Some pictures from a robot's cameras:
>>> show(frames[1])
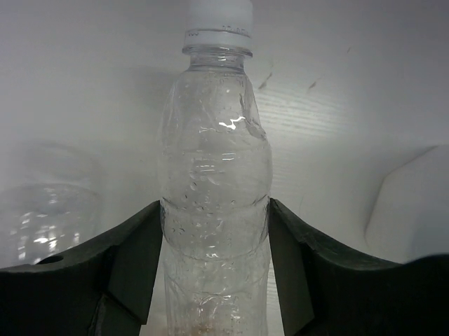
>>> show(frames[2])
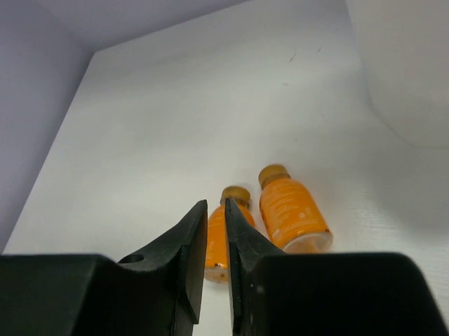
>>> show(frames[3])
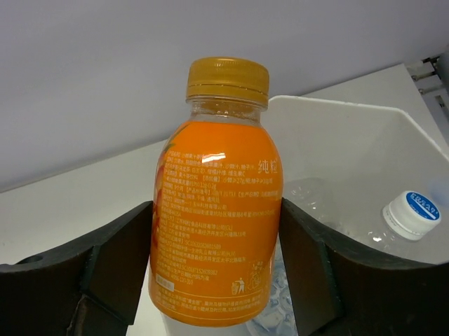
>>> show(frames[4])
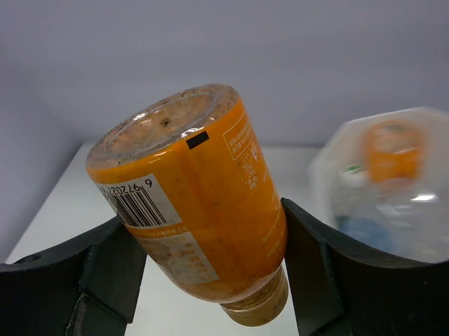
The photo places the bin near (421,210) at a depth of 37cm.
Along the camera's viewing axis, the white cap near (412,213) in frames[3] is 19cm out.
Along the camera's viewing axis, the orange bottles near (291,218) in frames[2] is 28cm out.
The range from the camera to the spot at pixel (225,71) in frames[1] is 13cm.
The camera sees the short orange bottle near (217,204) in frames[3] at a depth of 11cm.
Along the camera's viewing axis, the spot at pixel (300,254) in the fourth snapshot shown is 11cm out.
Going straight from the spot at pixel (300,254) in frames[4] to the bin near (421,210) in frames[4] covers 35cm.
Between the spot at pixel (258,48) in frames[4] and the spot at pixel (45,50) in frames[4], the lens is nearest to the spot at pixel (258,48) in frames[4].
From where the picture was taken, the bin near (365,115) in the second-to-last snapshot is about 20cm away.
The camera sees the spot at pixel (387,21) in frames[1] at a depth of 25cm.
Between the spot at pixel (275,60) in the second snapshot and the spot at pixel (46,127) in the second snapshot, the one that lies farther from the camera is the spot at pixel (46,127) in the second snapshot.
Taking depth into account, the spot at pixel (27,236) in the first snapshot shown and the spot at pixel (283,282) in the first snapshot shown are 23cm apart.
